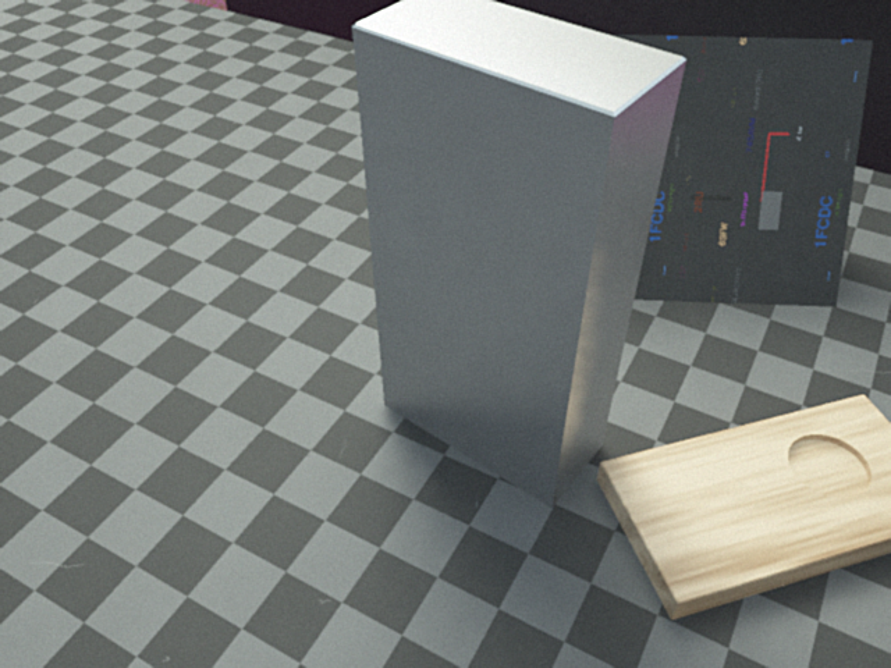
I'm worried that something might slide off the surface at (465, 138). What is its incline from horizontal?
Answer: 90°
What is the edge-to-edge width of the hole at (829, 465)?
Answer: 3.1 cm
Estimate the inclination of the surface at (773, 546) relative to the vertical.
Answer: 90°
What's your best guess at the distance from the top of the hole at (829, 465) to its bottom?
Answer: 0.4 cm
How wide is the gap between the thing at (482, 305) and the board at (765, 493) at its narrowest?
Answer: 0.7 cm
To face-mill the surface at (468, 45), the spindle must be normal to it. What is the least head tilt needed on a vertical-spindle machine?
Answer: 0°
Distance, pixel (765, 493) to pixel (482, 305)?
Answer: 13.4 cm
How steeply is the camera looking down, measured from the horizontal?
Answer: 44°
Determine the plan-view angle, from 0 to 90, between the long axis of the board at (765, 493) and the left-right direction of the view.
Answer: 17°
